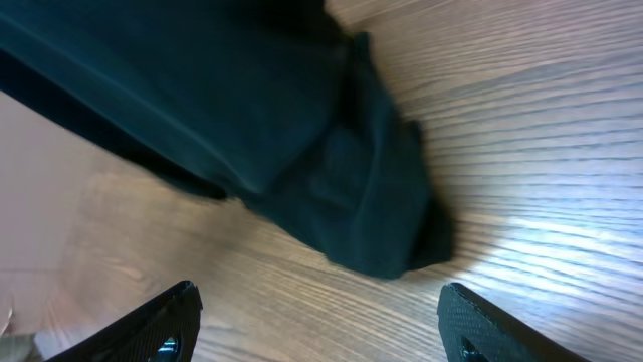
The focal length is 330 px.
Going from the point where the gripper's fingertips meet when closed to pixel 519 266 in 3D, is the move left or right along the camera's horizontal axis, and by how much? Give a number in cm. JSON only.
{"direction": "right", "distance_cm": 13.8}

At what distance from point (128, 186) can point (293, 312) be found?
52.8 cm

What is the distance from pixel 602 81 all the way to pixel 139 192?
2.273ft

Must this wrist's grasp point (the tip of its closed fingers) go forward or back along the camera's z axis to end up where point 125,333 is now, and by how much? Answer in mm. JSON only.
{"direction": "back", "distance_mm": 33}

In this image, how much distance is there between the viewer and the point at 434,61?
0.307 metres

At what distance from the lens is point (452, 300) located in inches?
3.37

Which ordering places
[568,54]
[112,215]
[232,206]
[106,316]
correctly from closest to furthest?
[568,54] → [232,206] → [106,316] → [112,215]

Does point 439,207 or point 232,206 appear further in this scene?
point 232,206

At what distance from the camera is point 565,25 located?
245 mm

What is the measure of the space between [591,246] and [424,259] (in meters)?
0.102

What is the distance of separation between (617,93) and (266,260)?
337 mm

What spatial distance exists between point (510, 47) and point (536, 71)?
3.2 centimetres

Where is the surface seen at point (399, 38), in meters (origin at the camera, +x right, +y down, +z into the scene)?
(0.085, -0.148, 0.340)

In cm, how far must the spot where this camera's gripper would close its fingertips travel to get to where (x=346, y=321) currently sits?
21.8

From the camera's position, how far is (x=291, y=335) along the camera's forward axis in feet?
1.061

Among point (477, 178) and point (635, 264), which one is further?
point (477, 178)

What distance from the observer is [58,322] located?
0.725 metres

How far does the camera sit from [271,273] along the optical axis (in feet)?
1.188

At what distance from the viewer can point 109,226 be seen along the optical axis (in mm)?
689

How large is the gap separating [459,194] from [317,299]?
0.164 meters

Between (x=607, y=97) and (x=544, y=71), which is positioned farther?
(x=544, y=71)

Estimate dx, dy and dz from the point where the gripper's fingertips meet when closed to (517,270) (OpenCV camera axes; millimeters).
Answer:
(137, 28, 127)

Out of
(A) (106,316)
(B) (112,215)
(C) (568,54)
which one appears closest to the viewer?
(C) (568,54)

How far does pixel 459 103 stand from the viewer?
280mm

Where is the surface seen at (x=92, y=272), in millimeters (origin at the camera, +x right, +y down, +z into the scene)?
(-474, 194, 677)

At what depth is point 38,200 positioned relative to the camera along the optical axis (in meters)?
0.795

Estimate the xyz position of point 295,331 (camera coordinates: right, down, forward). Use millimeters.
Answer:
(-22, 150, 321)
